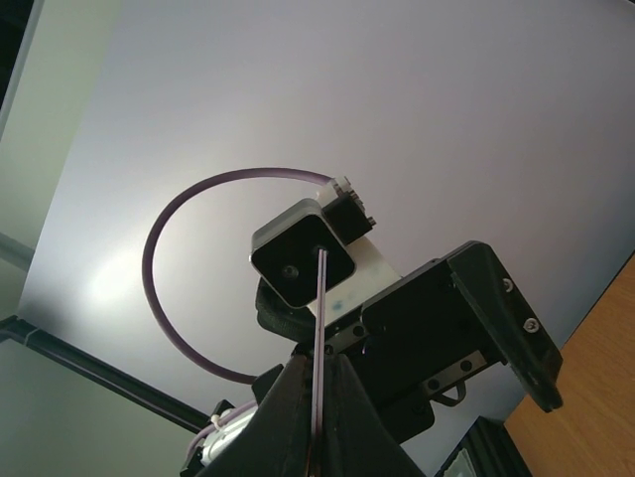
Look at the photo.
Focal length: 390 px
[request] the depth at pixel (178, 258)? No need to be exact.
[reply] About 73 cm.
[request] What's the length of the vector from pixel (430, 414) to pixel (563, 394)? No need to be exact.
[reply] About 51 cm.
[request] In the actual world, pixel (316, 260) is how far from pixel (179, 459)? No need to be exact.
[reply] About 82 cm.
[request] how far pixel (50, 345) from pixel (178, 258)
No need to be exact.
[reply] About 34 cm.
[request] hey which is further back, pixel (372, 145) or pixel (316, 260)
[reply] Pixel (372, 145).
